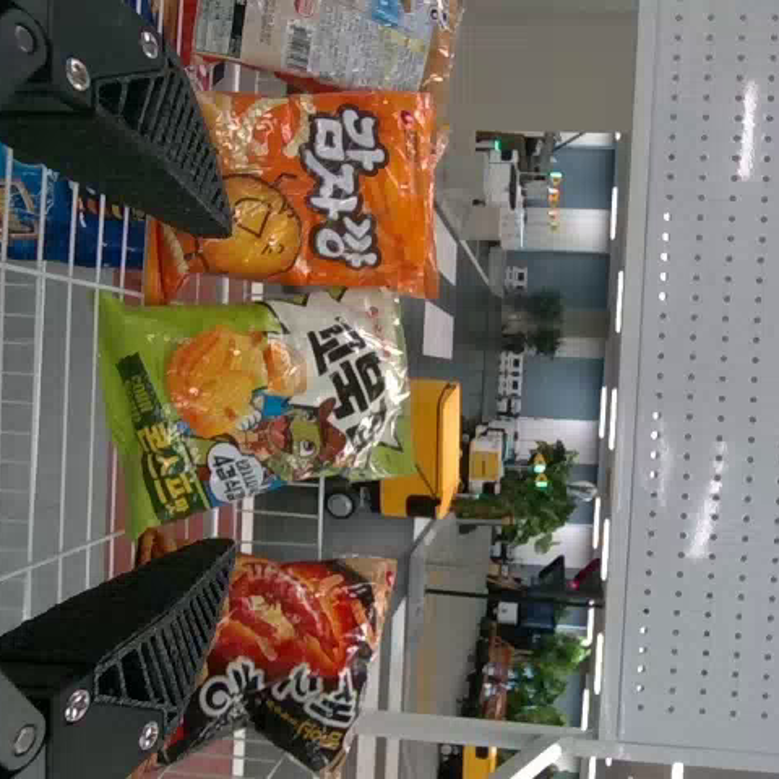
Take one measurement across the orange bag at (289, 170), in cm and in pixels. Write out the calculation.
Real size ≈ 13.2 cm
Edges: (288, 98), (291, 284)
Size in pixels = √((291 − 288)² + (284 − 98)²) = 186 px
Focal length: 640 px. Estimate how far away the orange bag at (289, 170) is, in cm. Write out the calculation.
Depth = focal length × real size ÷ size in pixels = 640 × 13.2 ÷ 186 = 45.4 cm
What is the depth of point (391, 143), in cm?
46.6
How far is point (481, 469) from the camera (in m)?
8.213
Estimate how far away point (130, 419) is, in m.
0.408
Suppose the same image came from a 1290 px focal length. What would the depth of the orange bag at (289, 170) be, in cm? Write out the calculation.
Depth = focal length × real size ÷ size in pixels = 1290 × 13.2 ÷ 186 = 91.5 cm
